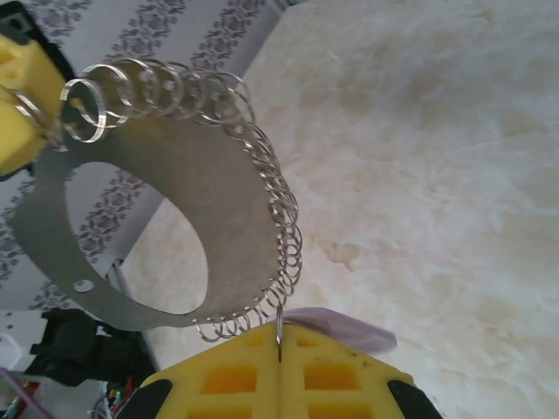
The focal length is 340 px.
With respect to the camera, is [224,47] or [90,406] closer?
[90,406]

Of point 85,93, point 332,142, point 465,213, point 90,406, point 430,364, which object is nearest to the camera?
point 85,93

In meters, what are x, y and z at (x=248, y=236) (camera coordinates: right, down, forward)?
(-0.016, 0.013, 0.181)

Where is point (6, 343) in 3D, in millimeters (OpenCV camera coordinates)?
(-328, 157, 409)

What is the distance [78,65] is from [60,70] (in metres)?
0.565

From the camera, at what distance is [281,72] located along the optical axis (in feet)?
2.169

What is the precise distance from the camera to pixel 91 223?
74.6 cm

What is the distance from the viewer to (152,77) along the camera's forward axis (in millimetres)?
129

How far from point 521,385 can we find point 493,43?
0.327 metres

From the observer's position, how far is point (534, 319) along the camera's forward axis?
23.2 centimetres

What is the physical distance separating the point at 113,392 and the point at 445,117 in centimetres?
60.7

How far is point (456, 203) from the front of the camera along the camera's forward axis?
30.6 cm

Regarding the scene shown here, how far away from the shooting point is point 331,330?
9.2cm

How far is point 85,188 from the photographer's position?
719 millimetres

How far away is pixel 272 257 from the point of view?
189 millimetres

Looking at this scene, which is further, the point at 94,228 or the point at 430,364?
the point at 94,228

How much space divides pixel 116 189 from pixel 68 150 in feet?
2.216
